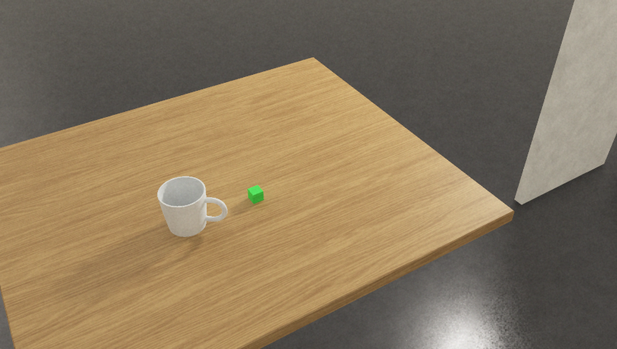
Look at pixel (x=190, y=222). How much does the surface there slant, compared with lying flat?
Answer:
84 degrees
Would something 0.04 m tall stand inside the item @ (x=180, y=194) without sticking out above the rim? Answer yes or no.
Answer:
Yes
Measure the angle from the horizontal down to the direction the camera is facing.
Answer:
39 degrees
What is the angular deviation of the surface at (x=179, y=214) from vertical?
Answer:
4 degrees
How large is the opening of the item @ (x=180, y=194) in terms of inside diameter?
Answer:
0.08 m
